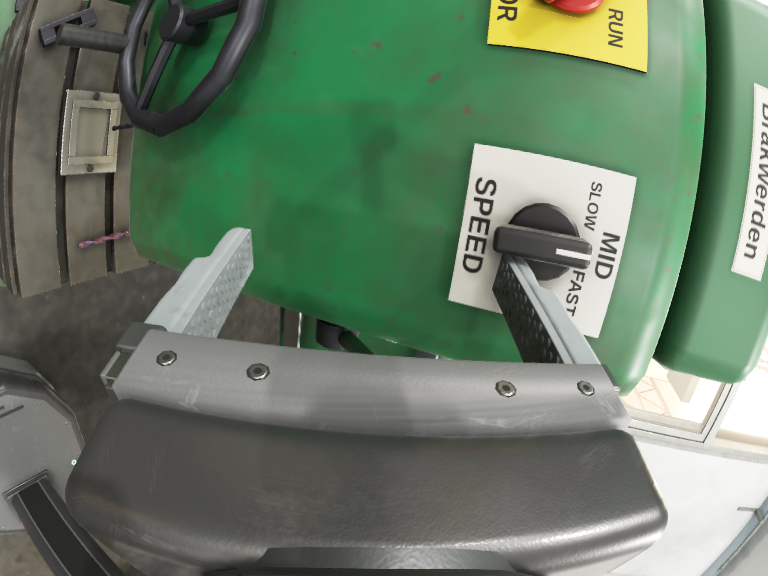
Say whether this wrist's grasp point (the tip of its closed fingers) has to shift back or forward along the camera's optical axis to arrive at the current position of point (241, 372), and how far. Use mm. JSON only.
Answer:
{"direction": "back", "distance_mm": 95}

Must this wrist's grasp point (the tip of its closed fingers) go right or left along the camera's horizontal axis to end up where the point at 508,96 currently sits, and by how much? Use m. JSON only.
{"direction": "right", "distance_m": 0.066}

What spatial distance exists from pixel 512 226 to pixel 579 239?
0.101 ft

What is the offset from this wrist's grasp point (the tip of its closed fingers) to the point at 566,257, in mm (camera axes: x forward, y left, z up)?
(-21, -79, 0)

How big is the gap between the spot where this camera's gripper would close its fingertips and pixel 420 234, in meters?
0.05

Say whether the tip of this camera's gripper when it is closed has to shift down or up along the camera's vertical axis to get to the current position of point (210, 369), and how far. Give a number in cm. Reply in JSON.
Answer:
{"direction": "down", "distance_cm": 2.9}

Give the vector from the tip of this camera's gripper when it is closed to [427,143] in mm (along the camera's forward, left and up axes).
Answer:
(24, -26, 64)

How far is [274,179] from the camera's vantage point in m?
0.23

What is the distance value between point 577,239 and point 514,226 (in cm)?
2.9

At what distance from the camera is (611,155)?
0.498ft

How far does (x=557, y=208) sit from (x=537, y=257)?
0.03m

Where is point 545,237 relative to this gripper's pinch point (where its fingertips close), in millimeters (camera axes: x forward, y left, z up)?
(-19, -70, 8)

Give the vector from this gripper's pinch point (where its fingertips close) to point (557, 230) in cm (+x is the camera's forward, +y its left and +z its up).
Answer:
(-0.1, -8.5, 1.4)

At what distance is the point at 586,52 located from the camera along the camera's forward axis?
141mm

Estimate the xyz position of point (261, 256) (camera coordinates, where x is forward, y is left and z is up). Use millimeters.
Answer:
(249, 85, 22)

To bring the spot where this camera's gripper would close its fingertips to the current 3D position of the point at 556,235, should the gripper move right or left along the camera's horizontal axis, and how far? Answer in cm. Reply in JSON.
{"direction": "right", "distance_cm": 7.7}

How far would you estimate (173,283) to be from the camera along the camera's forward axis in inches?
54.06

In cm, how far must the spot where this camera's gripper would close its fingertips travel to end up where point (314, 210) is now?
8.0

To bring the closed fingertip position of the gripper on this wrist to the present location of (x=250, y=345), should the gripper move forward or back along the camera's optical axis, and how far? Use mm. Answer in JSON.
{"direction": "back", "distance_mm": 88}

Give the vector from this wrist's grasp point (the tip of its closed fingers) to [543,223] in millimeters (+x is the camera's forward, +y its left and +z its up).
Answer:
(1, -79, 18)
